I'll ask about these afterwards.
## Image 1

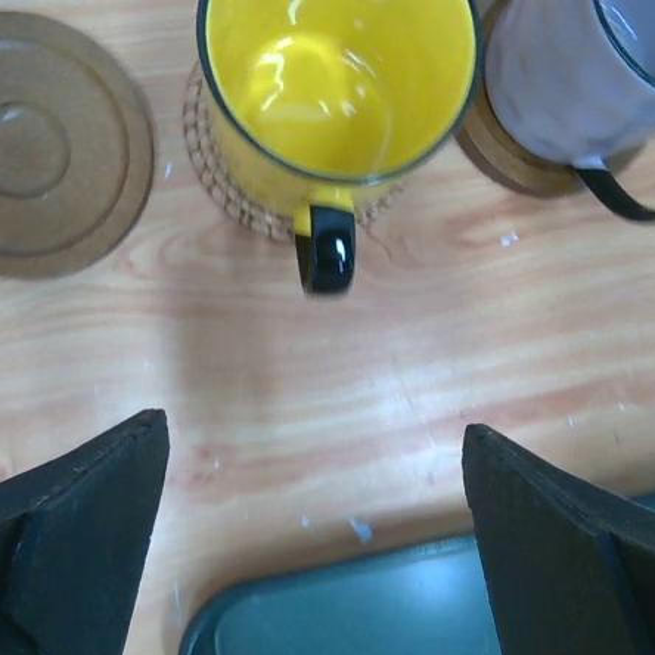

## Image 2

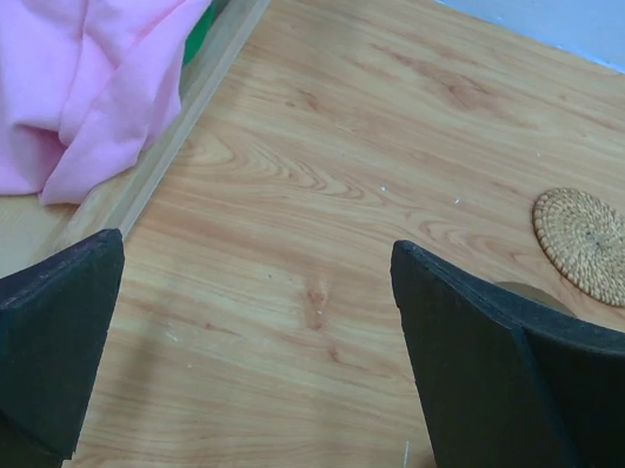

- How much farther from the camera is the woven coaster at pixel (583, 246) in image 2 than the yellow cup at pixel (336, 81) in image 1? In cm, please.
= 11.0
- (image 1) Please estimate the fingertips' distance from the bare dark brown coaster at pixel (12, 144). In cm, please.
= 19.2
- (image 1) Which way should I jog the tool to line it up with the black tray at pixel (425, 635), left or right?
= right
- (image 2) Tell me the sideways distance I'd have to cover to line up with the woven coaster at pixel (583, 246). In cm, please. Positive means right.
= 25.9
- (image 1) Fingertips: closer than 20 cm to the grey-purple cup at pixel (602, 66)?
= yes
